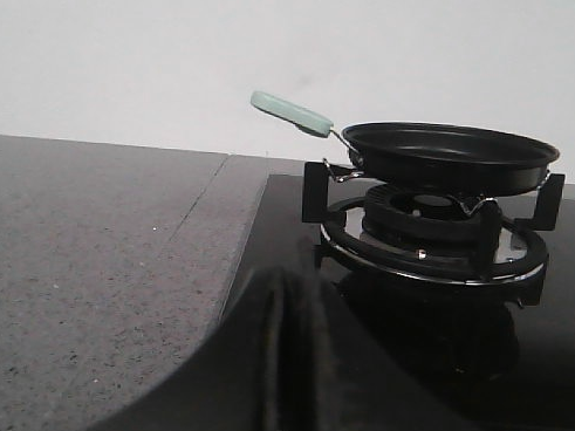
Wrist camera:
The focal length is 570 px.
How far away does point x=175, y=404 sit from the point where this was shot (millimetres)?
69 millimetres.
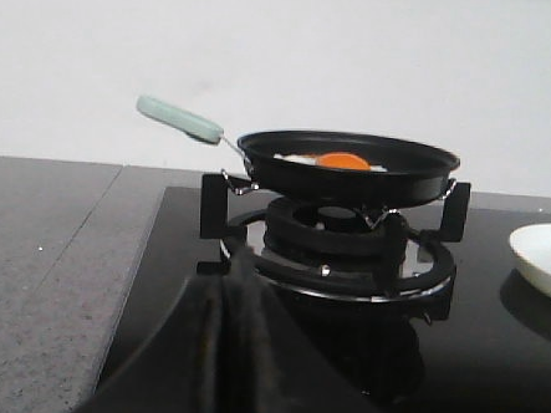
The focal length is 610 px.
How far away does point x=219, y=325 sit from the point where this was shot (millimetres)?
108 millimetres.
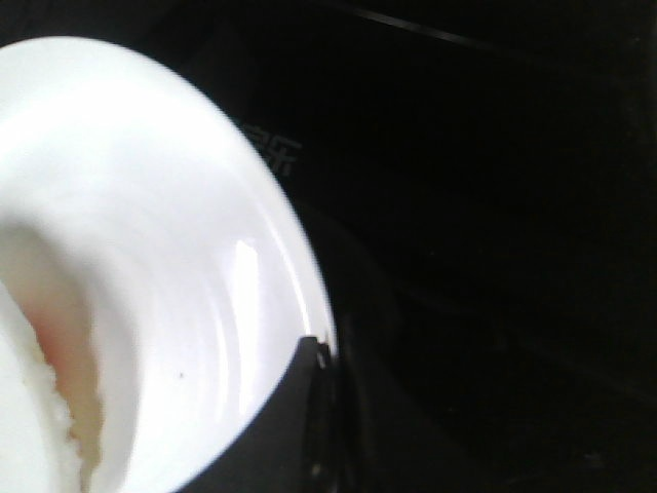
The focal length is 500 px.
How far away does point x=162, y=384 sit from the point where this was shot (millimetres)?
133 millimetres.
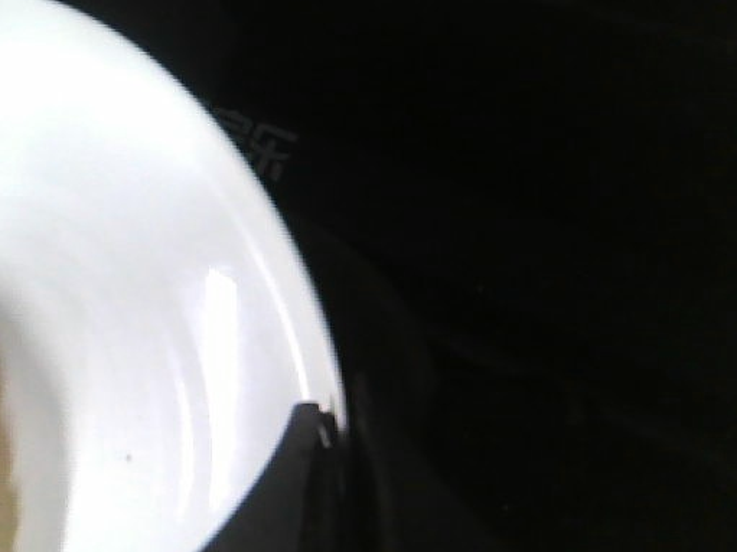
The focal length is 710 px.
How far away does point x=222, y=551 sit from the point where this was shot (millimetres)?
74 millimetres.
